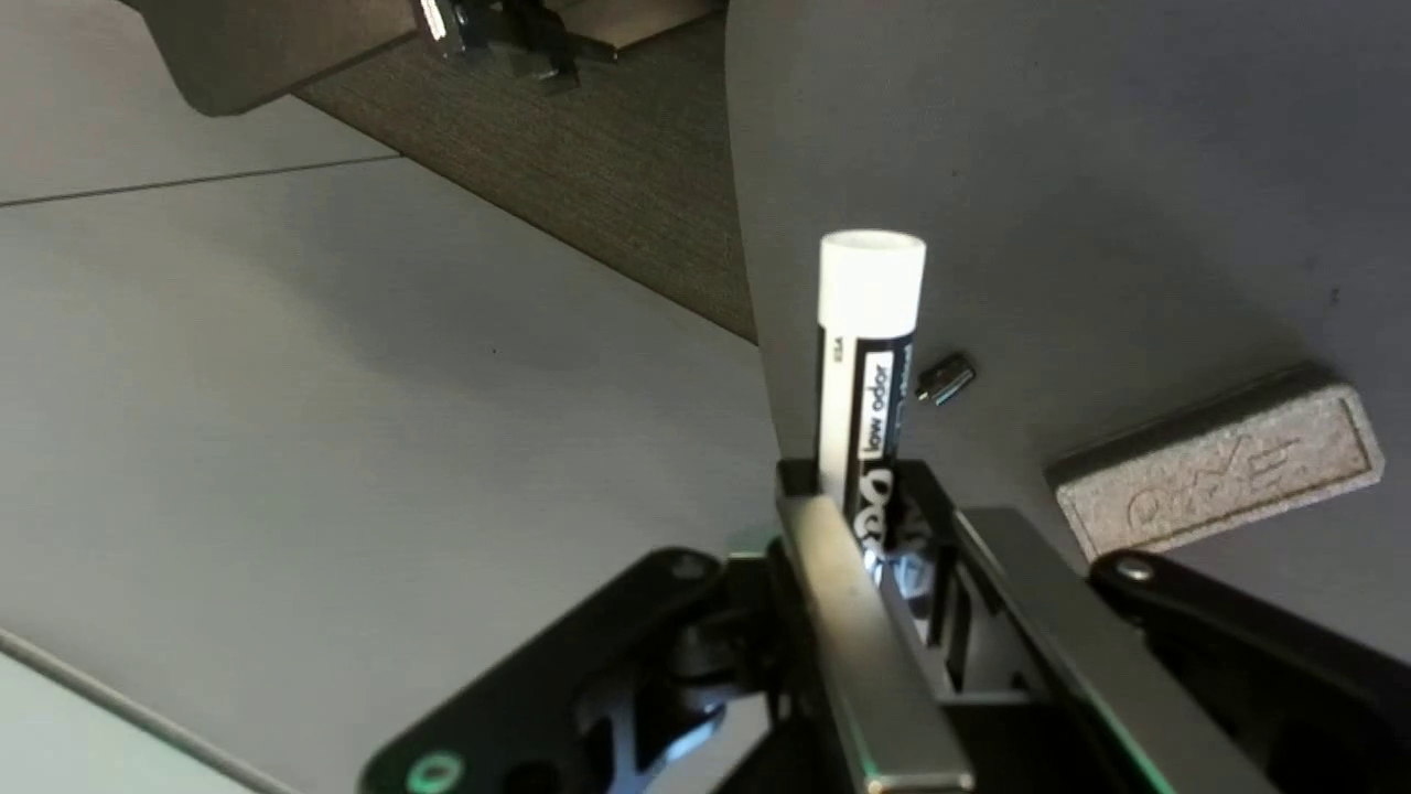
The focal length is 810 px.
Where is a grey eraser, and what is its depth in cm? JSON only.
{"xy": [1225, 475], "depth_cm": 36.2}
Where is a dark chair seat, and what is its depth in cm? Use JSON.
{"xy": [1102, 265], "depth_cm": 36.5}
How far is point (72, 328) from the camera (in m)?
0.58
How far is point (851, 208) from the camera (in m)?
0.38
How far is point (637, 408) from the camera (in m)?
0.88
